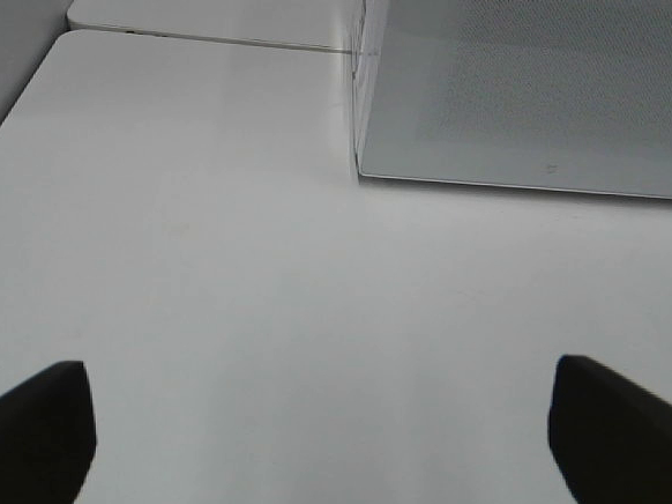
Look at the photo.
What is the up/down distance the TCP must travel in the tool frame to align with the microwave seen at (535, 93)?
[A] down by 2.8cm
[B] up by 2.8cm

[B]

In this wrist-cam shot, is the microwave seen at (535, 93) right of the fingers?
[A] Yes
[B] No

[A]

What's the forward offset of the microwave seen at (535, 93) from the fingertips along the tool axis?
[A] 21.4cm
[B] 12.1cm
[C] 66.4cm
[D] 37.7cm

[D]

